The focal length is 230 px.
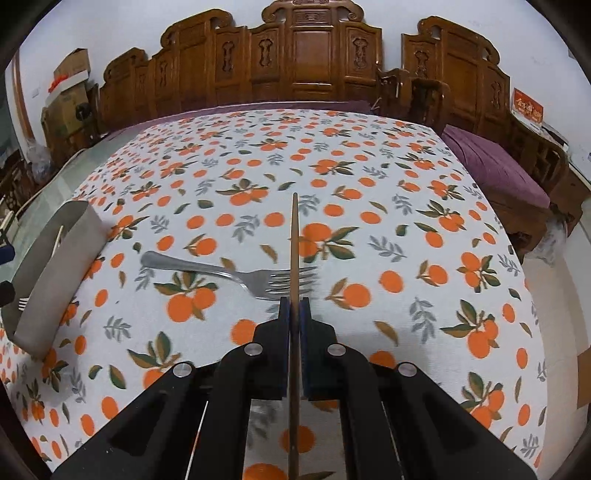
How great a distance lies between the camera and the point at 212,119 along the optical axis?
0.49m

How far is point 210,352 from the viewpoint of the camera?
142 millimetres

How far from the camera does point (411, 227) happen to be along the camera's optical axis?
0.21m

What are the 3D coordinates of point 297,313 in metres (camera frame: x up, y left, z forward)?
(-0.034, -0.002, 0.118)

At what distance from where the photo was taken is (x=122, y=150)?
17.87 inches

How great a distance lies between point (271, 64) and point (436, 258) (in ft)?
4.00

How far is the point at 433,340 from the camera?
0.14 meters

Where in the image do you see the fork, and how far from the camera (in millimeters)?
[236,273], 185 millimeters

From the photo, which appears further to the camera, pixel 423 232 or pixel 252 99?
pixel 252 99

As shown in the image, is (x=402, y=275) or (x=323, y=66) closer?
(x=402, y=275)

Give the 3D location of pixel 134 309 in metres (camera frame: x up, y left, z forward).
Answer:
(-0.054, 0.142, 0.162)

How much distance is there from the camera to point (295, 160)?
0.31m

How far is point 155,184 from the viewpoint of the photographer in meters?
0.30

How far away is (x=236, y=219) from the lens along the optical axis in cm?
22.9

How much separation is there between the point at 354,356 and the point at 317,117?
1.654ft

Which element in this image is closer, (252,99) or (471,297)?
(471,297)

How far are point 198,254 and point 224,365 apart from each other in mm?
152

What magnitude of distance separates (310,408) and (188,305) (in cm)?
12.0

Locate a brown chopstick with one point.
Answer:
(294,236)
